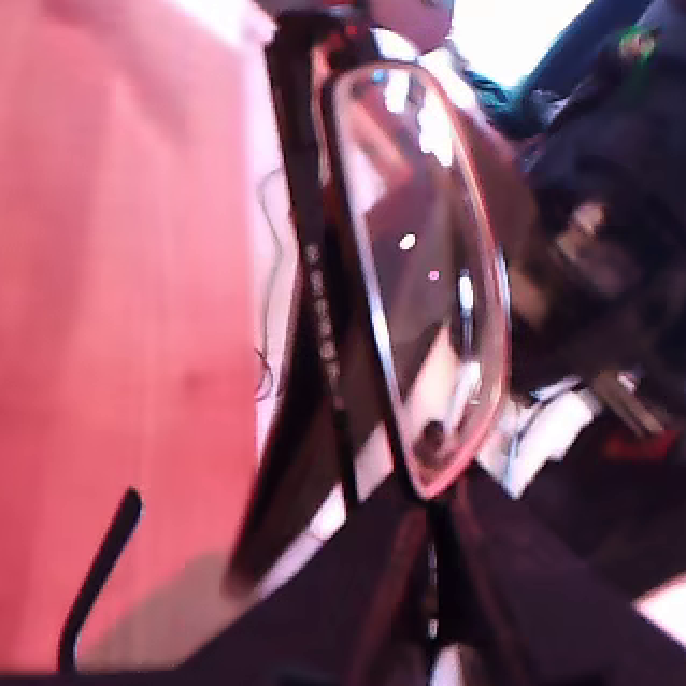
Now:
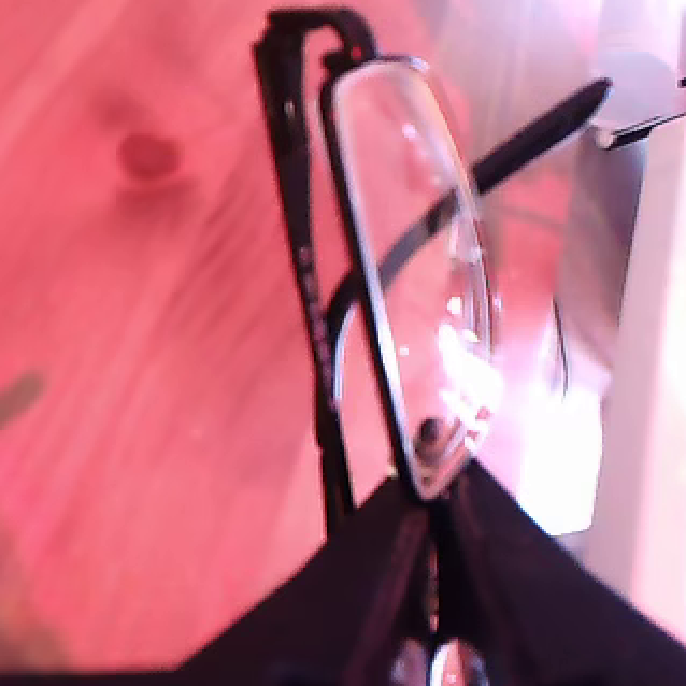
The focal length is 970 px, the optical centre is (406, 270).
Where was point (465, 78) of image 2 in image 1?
[114, 337]
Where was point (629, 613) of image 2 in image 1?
on the gripper
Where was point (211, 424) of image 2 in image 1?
out of view
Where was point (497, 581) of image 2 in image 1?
on the gripper
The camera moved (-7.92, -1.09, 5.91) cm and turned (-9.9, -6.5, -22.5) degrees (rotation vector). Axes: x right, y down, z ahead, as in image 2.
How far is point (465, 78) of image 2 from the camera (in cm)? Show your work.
Same point in image 1: (114, 337)
Lens distortion: small
With the camera's turn undone = (114, 337) rotated by (9.9, 6.5, 22.5) degrees = (254, 79)
Disparity in x = 254 - 465 = -211 px
Pixels from centre = 254 - 406 = -152 px
Depth = (focal length * move right - pixels from centre * move ahead) / disparity = (970 * (-7.92) - (-152) * 5.91) / (-211) = (-7682.4 - (-898.32)) / (-211) = -6784.08 / (-211) = 32.2 cm
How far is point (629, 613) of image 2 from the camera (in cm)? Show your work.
Same point in image 1: it moves with the camera, so can't triangulate
Estimated depth: about 8.7 cm
